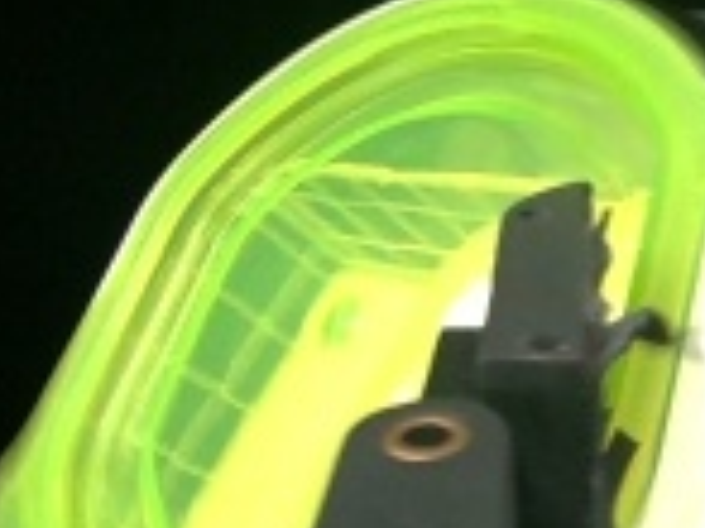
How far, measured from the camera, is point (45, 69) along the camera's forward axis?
1.229 metres

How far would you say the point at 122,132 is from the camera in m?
1.287

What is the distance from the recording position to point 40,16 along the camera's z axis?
4.004 feet

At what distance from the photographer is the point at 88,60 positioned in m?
1.258

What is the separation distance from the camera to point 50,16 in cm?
122.8
